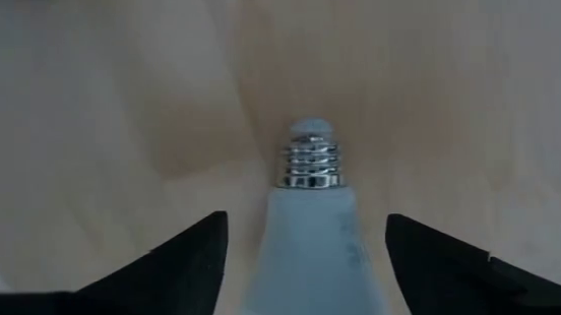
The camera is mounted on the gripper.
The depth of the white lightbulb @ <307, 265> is 4 in.
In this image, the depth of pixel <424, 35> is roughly 5 in.
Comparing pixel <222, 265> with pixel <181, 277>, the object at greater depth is pixel <222, 265>.
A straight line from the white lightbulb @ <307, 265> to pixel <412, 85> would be 3 in long.
